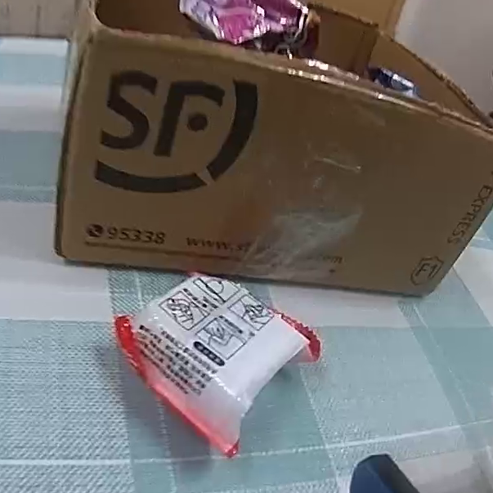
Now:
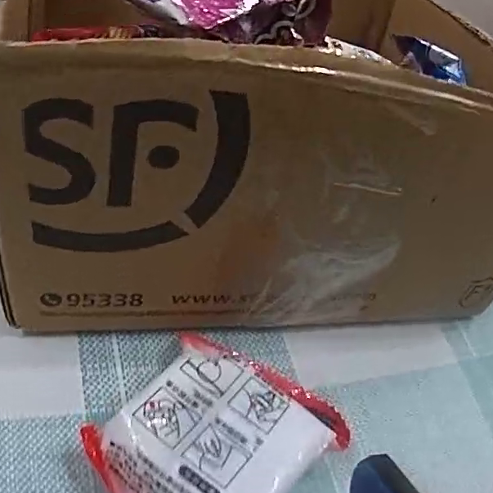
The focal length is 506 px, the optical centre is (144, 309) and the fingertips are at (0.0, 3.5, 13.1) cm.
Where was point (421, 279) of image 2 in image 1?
[379, 250]
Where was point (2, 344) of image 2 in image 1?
[48, 269]
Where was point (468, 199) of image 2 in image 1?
[413, 183]
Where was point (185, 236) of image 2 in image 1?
[204, 186]
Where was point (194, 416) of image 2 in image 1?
[204, 312]
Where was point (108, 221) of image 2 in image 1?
[151, 167]
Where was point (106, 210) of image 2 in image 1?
[152, 158]
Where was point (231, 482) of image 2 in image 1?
[232, 356]
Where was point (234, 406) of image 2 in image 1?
[233, 310]
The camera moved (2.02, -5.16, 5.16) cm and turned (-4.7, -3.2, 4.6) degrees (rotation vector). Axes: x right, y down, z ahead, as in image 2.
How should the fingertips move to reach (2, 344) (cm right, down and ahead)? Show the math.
Match in image 1: (48, 269)
Lens distortion: small
Without the rotation = (48, 269) rotated by (4.7, 3.2, -4.6) degrees = (72, 234)
Shift in y = 234 − 344 = -110 px
Pixels from centre = 234 − 309 = -75 px
Depth = (focal length × move down − pixels from centre × move ahead) / shift = (506 × (-5.16) − (-75) × 5.16) / (-110) = (-2610.96 − (-387)) / (-110) = -2223.96 / (-110) = 20.2 cm
Right of the camera = (x − centre x) × depth / focal length = (2 − 144) × 20.2 / 506 = -5.7 cm
Down from the camera = (y − centre y) × depth / focal length = (344 − 309) × 20.2 / 506 = 1.4 cm
Offset = (right, down, depth) − fingertips = (-5.7, 1.4, 20.2) − (0.0, 3.5, 13.1) = (-5.7, -2.1, 7.1) cm
Between the fingers? no
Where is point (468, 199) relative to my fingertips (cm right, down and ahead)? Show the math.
Match in image 1: (413, 183)
Lens distortion: too large to triangulate
Estimated depth ≈ 15.7 cm
Right of the camera ≈ 12.1 cm
Down from the camera ≈ -4.1 cm
Offset = (right, down, depth) − fingertips = (12.1, -4.1, 15.7) − (0.0, 3.5, 13.1) = (12.1, -7.6, 2.6) cm
Between the fingers? no
